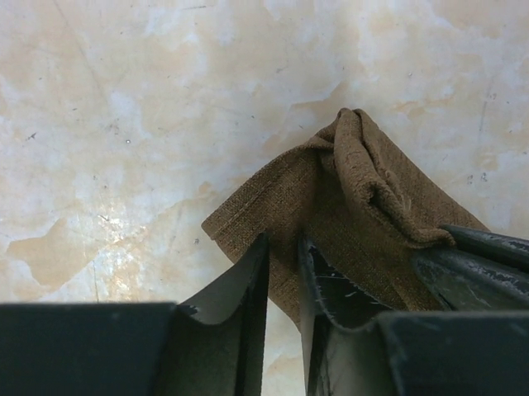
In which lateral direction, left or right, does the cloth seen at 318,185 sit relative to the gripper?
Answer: Right.
